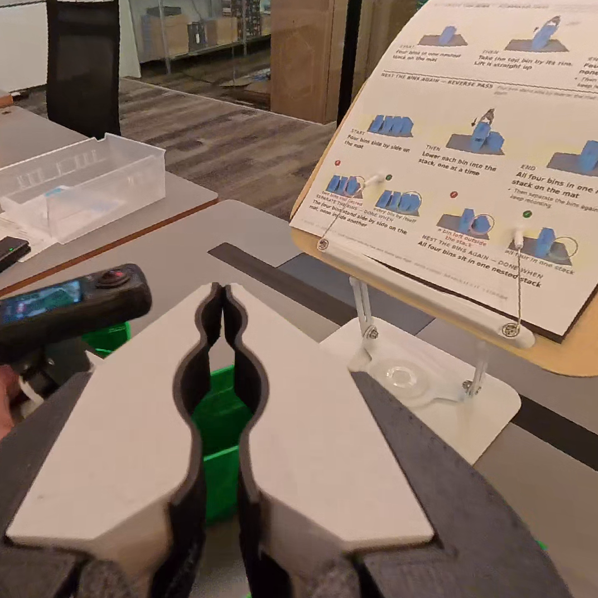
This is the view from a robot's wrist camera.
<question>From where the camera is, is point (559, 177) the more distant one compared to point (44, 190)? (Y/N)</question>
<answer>N</answer>
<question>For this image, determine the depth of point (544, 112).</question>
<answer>About 0.442 metres.</answer>
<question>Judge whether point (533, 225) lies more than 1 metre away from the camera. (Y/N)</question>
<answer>N</answer>
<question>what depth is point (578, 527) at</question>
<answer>Point (578, 527) sits about 0.442 metres away.</answer>
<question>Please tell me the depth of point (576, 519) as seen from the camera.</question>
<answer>Estimated at 0.449 metres.</answer>
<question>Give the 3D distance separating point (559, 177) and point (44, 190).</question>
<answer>My estimate is 0.932 metres.</answer>
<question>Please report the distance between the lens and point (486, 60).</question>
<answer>It's 0.484 metres away.</answer>
